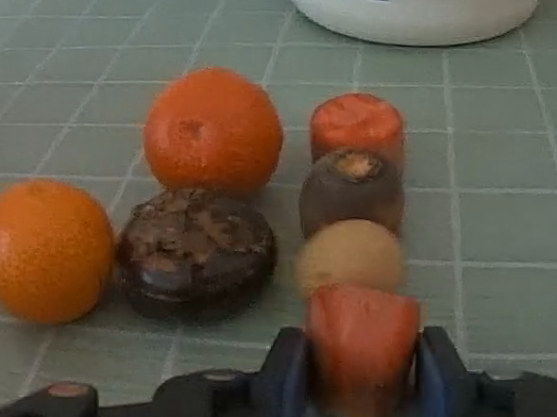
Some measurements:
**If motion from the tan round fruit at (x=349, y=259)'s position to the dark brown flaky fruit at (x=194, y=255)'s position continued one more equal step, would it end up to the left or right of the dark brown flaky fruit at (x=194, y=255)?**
left

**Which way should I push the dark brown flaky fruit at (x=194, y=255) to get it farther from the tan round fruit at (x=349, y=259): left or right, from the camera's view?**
left

